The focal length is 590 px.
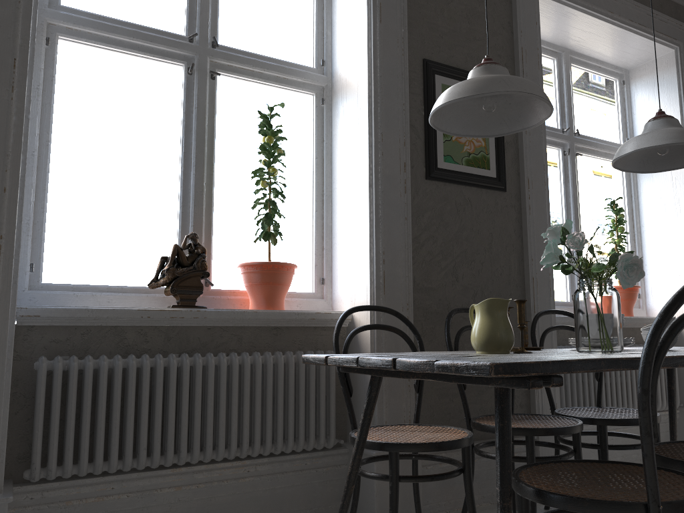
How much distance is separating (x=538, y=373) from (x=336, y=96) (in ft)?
7.03

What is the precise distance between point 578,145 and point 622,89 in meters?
0.75

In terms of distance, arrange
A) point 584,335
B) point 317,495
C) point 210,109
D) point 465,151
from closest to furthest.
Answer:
1. point 584,335
2. point 317,495
3. point 210,109
4. point 465,151

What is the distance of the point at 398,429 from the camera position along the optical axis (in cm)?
222

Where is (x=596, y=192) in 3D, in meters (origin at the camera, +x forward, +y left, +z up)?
(9.71, -3.76, 1.05)

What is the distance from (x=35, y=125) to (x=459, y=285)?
1.96 metres

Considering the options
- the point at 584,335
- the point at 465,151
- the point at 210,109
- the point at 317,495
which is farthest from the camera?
the point at 465,151

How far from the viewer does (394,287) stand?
2660 mm

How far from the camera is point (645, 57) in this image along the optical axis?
13.9 feet

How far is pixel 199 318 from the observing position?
239cm

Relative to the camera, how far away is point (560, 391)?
3410 millimetres

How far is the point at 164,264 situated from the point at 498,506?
1.70m

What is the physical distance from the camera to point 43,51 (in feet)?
7.90

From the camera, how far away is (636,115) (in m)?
4.37

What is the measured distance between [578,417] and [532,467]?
1.05 m

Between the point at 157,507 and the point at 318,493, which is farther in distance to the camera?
the point at 318,493

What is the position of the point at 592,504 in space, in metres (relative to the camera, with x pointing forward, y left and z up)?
(1.20, -0.46, -0.50)

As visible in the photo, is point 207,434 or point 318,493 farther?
point 318,493

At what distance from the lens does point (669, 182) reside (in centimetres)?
411

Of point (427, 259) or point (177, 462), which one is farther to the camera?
point (427, 259)

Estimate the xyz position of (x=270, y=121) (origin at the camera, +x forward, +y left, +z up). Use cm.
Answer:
(276, 45, 63)

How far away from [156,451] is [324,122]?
1752mm

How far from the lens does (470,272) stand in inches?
116
